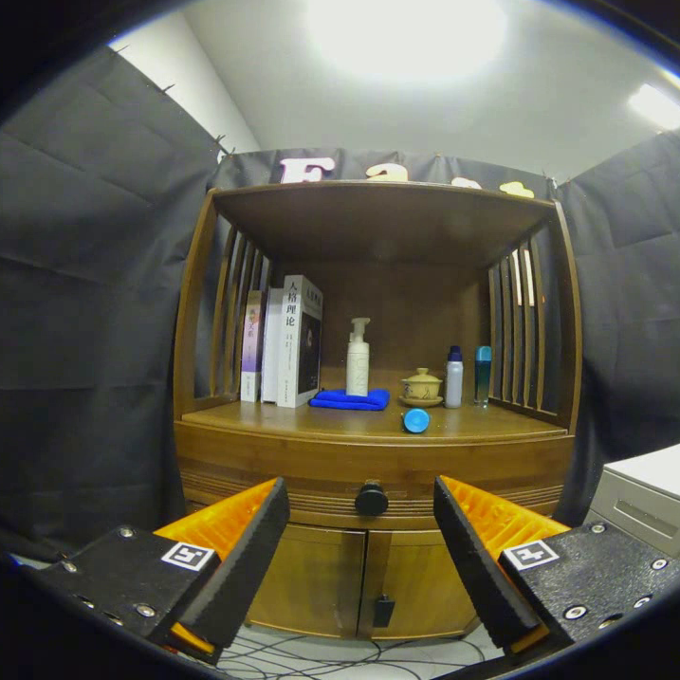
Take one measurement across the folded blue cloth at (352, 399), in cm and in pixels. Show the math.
Actual size ~ 13.9 cm
Opposite edges: (311, 399), (389, 399)
Size in pixels = 389 - 311 = 78 px
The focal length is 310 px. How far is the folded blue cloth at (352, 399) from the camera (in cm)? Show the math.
Distance = focal length * actual size / size in pixels = 310 * 13.9 / 78 = 55.2 cm
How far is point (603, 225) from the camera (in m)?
0.96
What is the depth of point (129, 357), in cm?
77.1
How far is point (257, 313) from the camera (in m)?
0.54
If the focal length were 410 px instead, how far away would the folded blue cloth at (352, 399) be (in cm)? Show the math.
Distance = focal length * actual size / size in pixels = 410 * 13.9 / 78 = 73.1 cm
